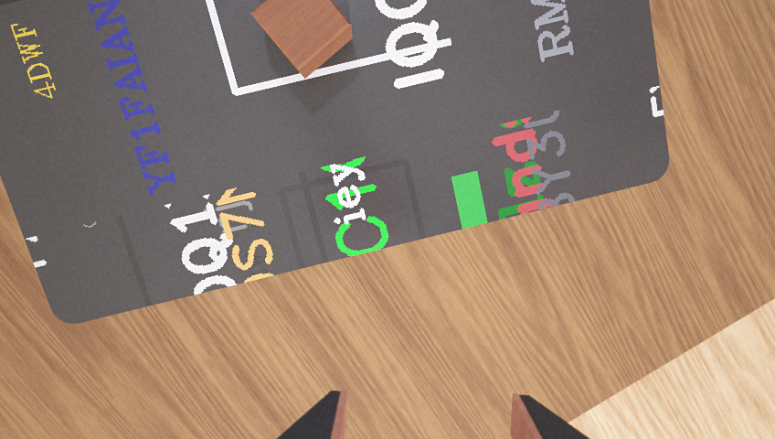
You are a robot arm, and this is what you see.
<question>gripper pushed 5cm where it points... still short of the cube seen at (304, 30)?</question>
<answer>Yep</answer>
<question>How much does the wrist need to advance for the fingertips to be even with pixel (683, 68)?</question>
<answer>15.4cm</answer>
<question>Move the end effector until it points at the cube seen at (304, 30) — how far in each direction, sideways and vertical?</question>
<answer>Left by 4.5cm, then up by 11.0cm</answer>
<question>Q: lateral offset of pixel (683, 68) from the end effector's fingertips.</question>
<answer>Right by 14.3cm</answer>
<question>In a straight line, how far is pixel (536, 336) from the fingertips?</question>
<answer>17.5cm</answer>
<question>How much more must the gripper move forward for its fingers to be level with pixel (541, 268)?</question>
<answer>15.2cm</answer>
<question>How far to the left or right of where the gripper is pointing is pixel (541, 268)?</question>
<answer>Right by 7.4cm</answer>
